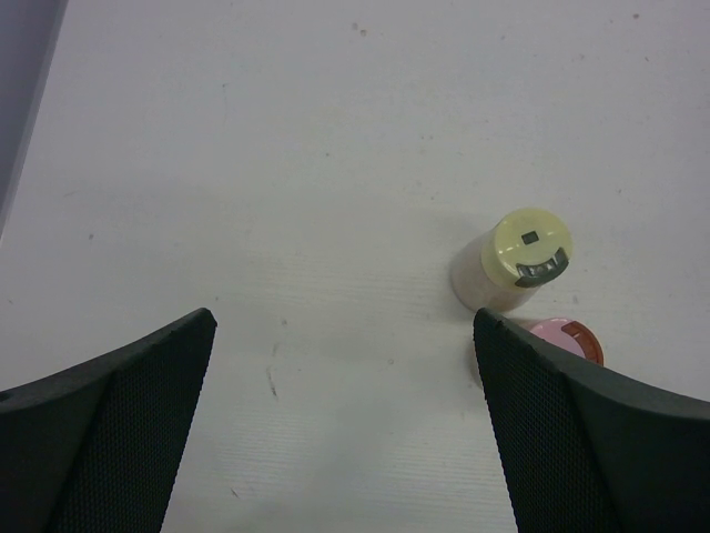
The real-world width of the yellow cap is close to 53 millimeters.
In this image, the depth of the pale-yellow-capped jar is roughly 256 millimeters.
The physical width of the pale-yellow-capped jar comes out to 44 millimeters.
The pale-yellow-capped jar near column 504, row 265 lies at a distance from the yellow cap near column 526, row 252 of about 15 millimeters.
